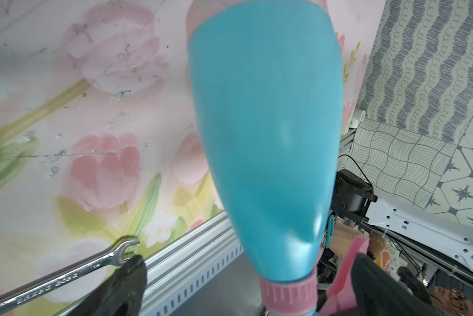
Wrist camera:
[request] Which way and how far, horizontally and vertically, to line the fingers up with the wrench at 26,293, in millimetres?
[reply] In the wrist camera view, aligning the jaws with the wrench at 26,293 takes a move of 185 mm to the left and 95 mm down.
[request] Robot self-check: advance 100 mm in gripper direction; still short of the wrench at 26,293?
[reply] nope
